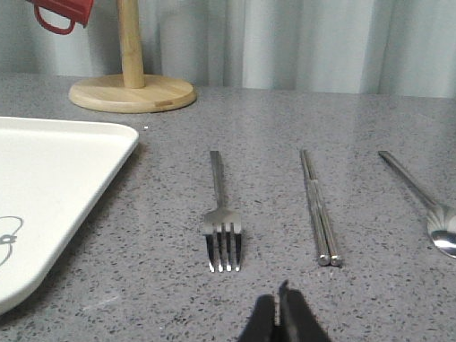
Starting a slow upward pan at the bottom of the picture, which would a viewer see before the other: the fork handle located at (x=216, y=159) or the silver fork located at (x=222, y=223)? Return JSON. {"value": "the silver fork"}
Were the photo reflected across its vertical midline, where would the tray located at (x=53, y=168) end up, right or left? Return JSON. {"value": "right"}
